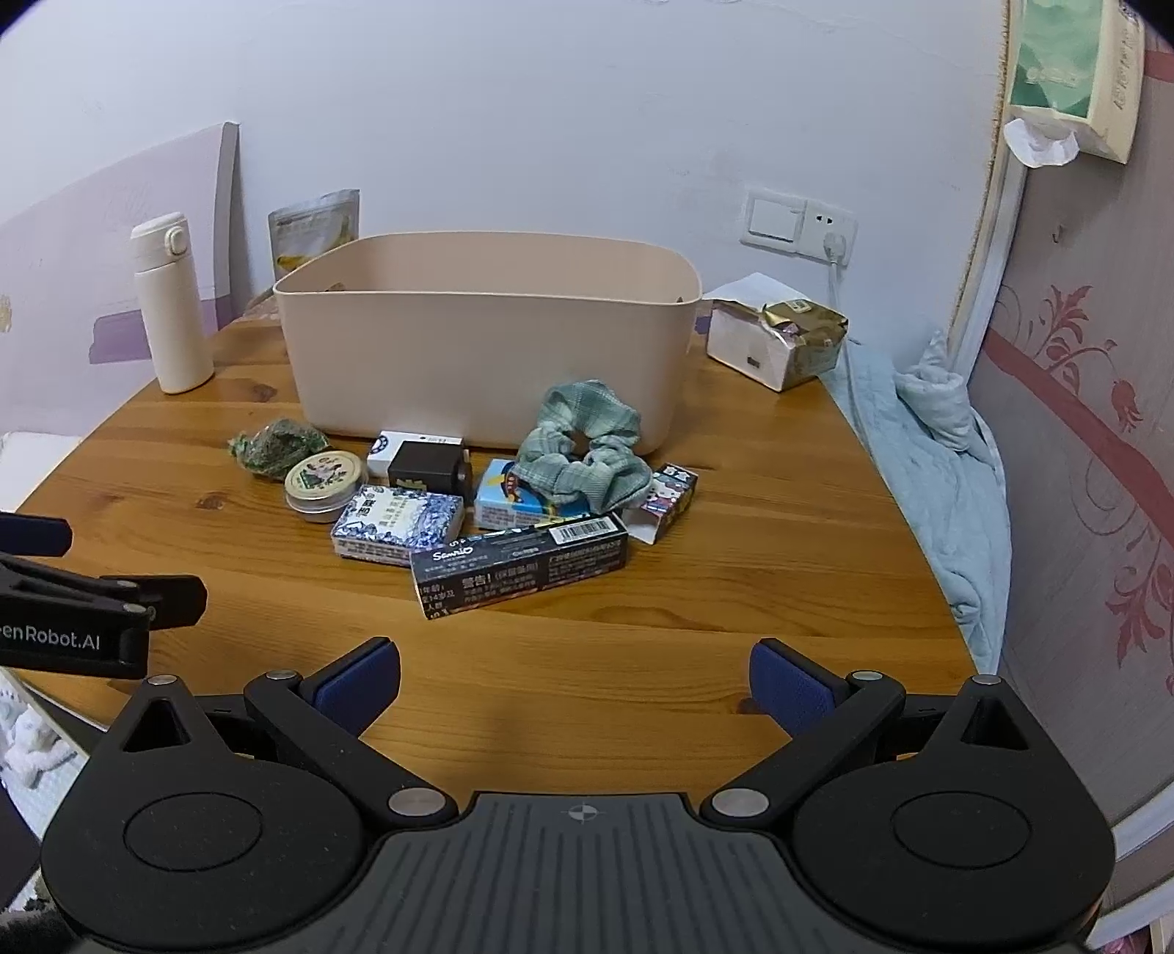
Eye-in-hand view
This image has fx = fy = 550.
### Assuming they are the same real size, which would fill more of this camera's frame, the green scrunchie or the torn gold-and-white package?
the green scrunchie

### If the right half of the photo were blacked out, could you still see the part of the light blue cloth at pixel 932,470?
no

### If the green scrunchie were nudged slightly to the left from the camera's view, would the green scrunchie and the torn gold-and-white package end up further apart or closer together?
further apart

